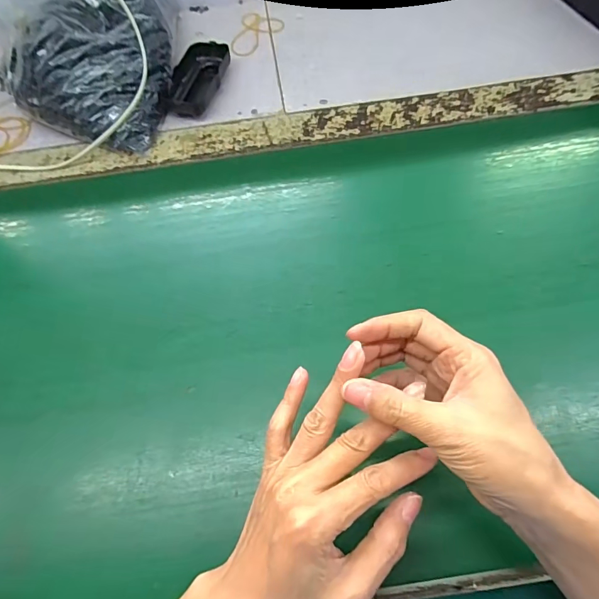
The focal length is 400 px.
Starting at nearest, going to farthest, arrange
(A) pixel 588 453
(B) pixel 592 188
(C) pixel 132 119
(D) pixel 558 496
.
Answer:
(D) pixel 558 496 → (A) pixel 588 453 → (B) pixel 592 188 → (C) pixel 132 119

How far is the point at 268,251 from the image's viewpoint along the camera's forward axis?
0.374 metres

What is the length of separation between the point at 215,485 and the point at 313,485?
115 mm

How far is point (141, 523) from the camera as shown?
288 mm

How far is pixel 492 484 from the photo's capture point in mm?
198

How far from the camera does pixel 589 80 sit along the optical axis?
0.454 metres

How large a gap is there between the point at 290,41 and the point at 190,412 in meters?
0.477

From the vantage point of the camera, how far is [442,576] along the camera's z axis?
0.892 feet

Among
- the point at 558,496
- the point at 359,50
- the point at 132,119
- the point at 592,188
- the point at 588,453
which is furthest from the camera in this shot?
the point at 359,50

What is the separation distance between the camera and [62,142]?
1.510 feet

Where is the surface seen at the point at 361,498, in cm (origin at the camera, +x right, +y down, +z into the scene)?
(3.2, 10.4, 20.8)

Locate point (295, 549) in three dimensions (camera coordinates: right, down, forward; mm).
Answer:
(-2, 122, 195)

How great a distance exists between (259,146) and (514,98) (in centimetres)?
29.1

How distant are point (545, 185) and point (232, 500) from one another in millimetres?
407

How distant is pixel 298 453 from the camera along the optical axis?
23.3 cm

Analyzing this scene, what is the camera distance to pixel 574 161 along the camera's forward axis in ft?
1.338

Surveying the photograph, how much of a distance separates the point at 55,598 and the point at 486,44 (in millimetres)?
696

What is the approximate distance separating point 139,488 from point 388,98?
46.1 cm

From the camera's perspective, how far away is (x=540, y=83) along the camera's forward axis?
0.456 metres

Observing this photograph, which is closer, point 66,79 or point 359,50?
point 66,79

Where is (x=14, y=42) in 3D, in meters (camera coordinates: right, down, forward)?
(-0.298, -0.269, 0.421)

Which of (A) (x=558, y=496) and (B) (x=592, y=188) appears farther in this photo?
(B) (x=592, y=188)

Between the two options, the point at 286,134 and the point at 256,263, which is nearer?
the point at 256,263
